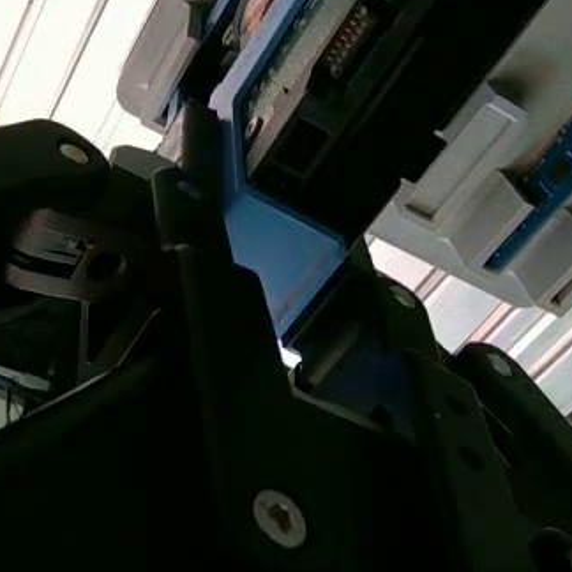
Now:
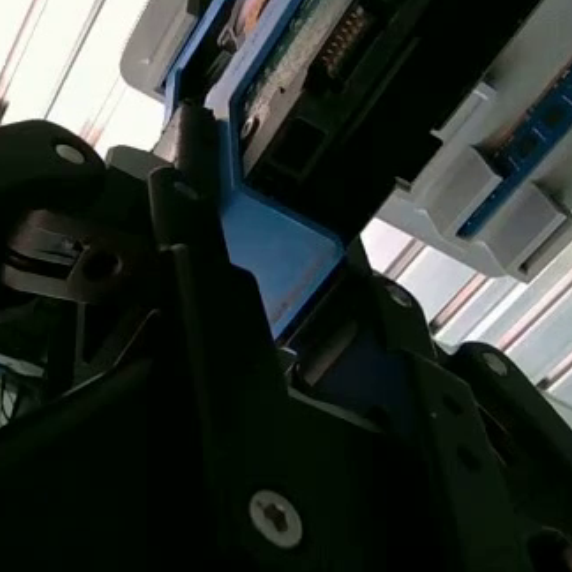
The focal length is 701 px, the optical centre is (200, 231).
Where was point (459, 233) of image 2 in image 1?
[487, 265]
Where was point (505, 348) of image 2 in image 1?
[533, 379]
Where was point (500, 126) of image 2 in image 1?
[530, 148]
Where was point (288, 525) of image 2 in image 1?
on the gripper
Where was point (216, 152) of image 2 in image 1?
moved
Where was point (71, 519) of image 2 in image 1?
on the gripper
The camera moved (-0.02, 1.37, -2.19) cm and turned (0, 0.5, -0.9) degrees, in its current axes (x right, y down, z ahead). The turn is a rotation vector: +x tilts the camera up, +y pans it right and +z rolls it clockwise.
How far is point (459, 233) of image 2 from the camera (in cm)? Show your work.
In image 1: (487, 265)
Lens distortion: small
Without the rotation = (487, 265) rotated by (0, -0.5, 0.9) degrees = (479, 269)
Parallax in y = 269 − 233 = 36 px
Pixels from centre = 269 − 231 = 38 px
Depth = (focal length × move down − pixels from centre × move ahead) ÷ parallax = (701 × 1.37 − 38 × (-2.19)) ÷ 36 = (960.37 − (-83.22)) ÷ 36 = 1043.59 ÷ 36 = 29.0 cm
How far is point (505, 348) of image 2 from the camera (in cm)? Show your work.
In image 1: (533, 379)
Lens distortion: small
Without the rotation = (533, 379) rotated by (0, -0.5, 0.9) degrees = (523, 384)
Parallax in y = 384 − 348 = 36 px
Pixels from centre = 384 − 231 = 153 px
Depth = (focal length × move down − pixels from centre × move ahead) ÷ parallax = (701 × 1.37 − 153 × (-2.19)) ÷ 36 = (960.37 − (-335.07)) ÷ 36 = 1295.44 ÷ 36 = 36.0 cm
